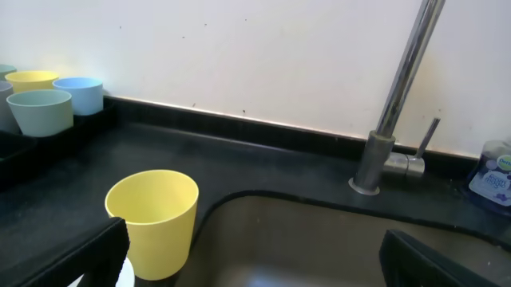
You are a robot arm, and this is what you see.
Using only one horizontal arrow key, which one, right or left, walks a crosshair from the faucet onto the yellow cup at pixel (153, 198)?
Left.
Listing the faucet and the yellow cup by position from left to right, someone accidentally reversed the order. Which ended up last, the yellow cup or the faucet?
The yellow cup.
